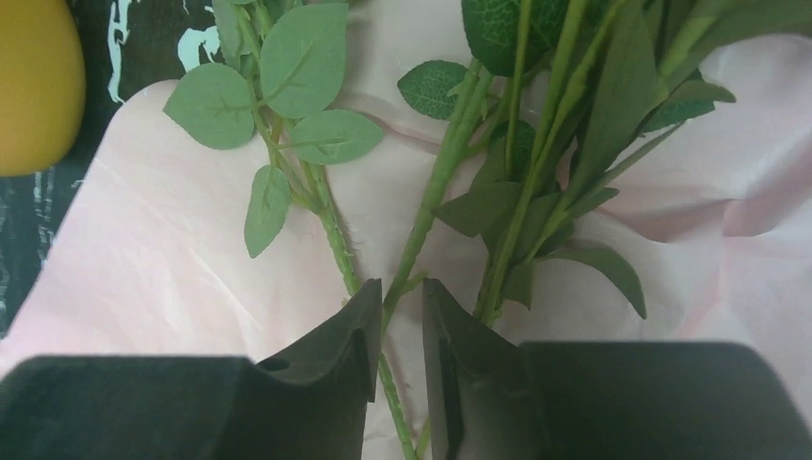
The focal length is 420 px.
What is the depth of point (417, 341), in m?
0.162
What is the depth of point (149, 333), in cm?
23.7
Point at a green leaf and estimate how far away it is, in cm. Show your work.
Position in the image: (210, 101)
Endpoints: (183, 76), (250, 136)
Span in pixels = √((250 − 183)² + (136 − 76)²) = 90 px
Actual span ≈ 3.4 cm
Depth = focal length × actual span / span in pixels = 420 × 3.4 / 90 = 15.9 cm
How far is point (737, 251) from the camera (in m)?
0.113
